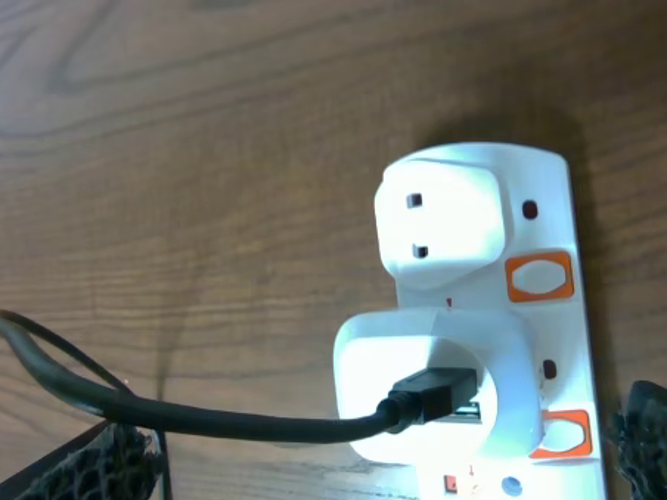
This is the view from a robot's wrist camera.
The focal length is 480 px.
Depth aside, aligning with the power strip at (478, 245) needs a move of 3.9 centimetres to the right and 0.9 centimetres up.
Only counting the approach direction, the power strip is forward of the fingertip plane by 8.0 centimetres.
